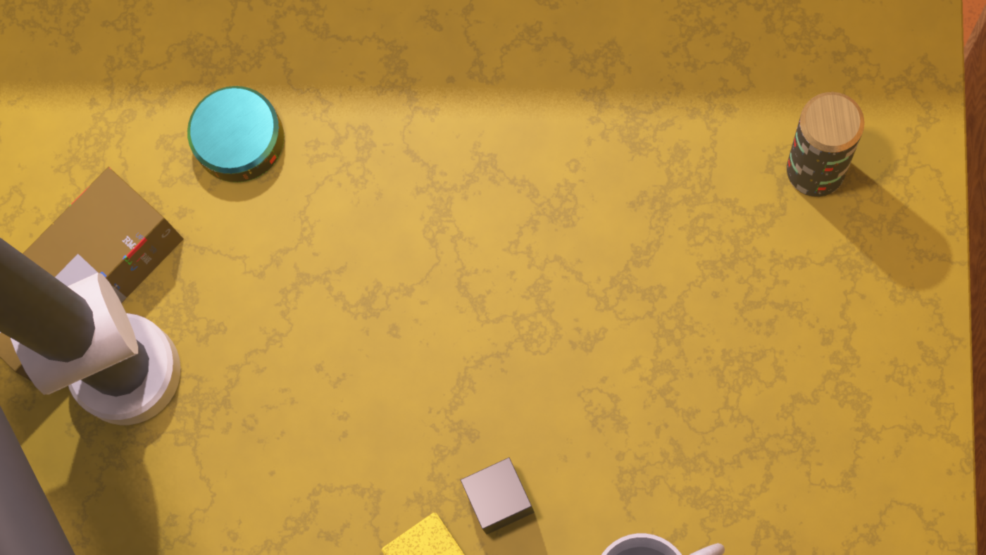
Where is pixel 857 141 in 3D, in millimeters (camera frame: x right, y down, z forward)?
(302, -113, 1420)

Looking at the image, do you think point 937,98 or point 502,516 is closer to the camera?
point 502,516

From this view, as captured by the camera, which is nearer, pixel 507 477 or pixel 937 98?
pixel 507 477

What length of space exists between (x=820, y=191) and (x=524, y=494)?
0.379 m

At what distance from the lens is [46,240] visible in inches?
59.69

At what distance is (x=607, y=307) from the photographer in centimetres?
153.4

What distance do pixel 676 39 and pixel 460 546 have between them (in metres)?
0.508

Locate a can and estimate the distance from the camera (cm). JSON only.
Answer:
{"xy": [235, 134], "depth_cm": 156.5}

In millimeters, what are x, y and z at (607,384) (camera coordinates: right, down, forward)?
(101, 95, 1516)

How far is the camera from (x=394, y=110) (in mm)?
1596

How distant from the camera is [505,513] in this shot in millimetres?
1448

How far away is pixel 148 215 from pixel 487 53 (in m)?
0.349

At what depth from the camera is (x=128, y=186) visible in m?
1.523

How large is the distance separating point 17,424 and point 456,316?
408 millimetres

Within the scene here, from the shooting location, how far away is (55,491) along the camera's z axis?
1.530 metres

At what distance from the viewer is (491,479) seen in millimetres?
1456

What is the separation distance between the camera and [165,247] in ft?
5.120
